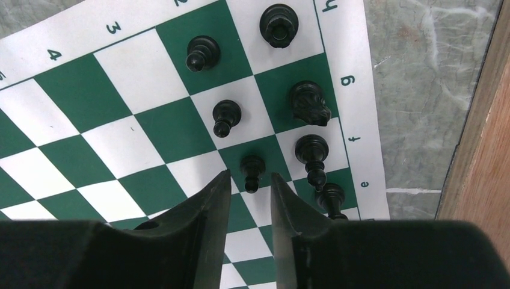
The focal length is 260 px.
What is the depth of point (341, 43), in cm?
12.5
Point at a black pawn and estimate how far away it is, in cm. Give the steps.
Position in the image: (204, 53)
Endpoints: (197, 37), (206, 69)
Size in the image = sqrt((206 - 197)^2 + (69 - 37)^2) = 33 px
Real size: about 1.5 cm
Depth = focal length * real size / size in the image = 260 * 1.5 / 33 = 11.8 cm
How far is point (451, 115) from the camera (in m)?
0.14
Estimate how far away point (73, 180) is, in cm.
18.0
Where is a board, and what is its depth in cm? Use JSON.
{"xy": [112, 150], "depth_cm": 16.5}
